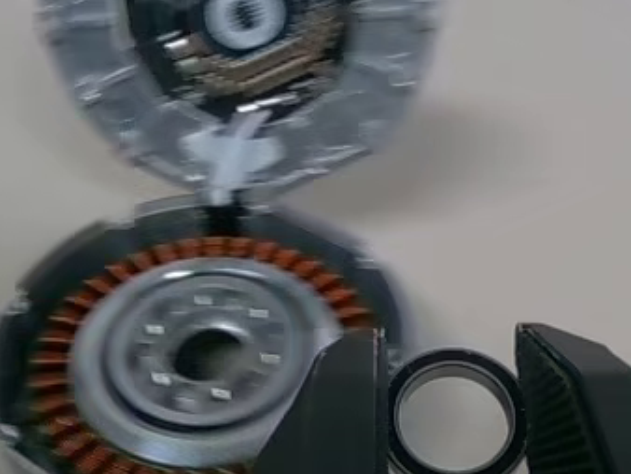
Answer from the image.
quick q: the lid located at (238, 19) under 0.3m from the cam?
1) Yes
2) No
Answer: 1
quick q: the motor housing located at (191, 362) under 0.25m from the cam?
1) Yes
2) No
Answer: 1
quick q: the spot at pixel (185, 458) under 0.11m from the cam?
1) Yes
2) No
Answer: 2
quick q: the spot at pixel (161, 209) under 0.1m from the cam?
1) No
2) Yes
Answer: 1
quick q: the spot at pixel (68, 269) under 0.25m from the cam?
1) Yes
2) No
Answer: 1
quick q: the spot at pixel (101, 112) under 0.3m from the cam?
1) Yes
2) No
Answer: 1
